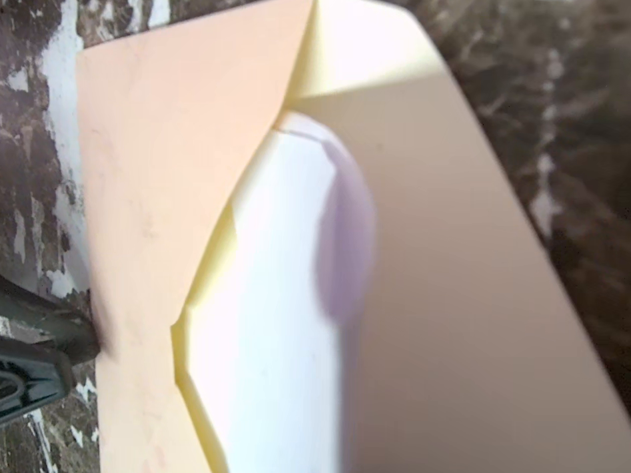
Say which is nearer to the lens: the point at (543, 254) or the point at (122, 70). The point at (543, 254)
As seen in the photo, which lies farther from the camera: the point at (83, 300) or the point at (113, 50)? The point at (83, 300)
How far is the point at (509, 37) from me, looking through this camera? Roughly 65 mm
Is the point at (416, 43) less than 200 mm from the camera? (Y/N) Y
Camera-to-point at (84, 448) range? Roughly 191 mm
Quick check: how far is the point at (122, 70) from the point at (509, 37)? Roughly 111 mm
